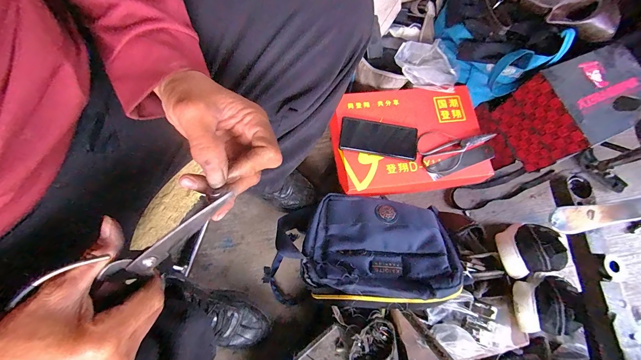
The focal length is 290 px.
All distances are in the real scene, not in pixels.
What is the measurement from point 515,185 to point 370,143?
0.386m

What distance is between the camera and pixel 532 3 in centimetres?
49.8

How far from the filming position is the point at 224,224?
626 millimetres

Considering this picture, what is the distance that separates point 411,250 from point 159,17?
19.00 inches

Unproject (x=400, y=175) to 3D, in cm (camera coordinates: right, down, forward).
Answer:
(15.5, -0.8, 55.6)

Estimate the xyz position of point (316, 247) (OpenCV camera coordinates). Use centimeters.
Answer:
(-0.7, 12.7, 53.9)

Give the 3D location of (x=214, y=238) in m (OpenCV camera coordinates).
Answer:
(-0.227, 0.126, 0.615)

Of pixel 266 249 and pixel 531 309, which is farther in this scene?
pixel 266 249

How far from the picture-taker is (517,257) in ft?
1.663

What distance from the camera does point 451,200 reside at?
2.166 ft

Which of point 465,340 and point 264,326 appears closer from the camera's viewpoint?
point 465,340

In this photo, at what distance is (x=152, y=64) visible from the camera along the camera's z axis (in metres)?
0.244

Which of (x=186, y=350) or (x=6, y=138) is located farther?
(x=186, y=350)

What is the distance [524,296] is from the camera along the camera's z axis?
1.591 ft

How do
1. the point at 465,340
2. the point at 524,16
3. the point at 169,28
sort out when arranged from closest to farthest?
the point at 169,28 → the point at 465,340 → the point at 524,16

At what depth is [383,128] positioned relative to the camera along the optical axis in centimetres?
57.2

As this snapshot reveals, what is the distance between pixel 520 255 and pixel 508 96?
315 mm

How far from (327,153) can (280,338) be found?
405 millimetres

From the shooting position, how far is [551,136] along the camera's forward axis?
1.739 feet

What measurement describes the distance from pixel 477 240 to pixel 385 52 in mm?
445

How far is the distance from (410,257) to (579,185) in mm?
298

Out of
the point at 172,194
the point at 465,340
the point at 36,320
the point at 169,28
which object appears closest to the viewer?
the point at 36,320

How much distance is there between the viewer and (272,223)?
2.084ft
